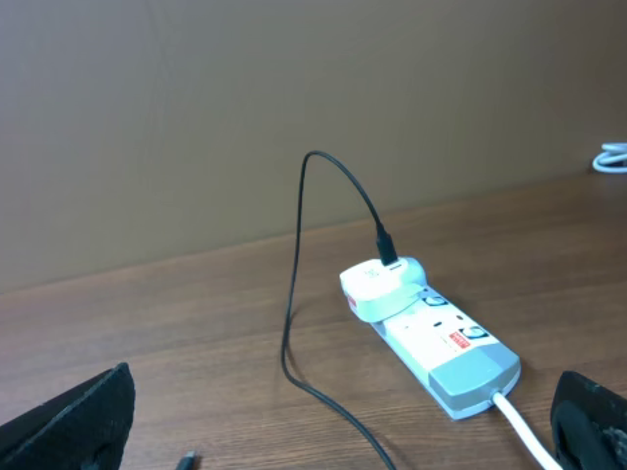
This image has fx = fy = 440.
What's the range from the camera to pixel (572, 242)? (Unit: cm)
Depth: 44.4 cm.
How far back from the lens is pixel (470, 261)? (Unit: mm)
Approximately 465 mm.
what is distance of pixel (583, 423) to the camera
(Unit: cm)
The depth is 8.0 cm.
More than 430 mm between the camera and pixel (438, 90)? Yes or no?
yes
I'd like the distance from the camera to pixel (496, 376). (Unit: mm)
About 289 mm.
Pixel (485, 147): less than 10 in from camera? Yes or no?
no
